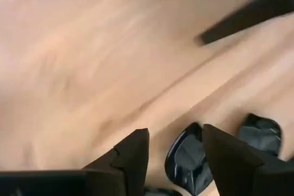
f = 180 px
**Question:** which direction should the robot hand go, and how much, to face the black dish @ (186, 158) straight on
Use centimeters. A rough figure will do.
**Answer:** 3 centimeters to the right and 11 centimeters down

**Question:** How much approach distance remains between the fingertips and the black dish @ (186, 158), in centimeters? A rough figure will do.
**Answer:** 11 centimeters

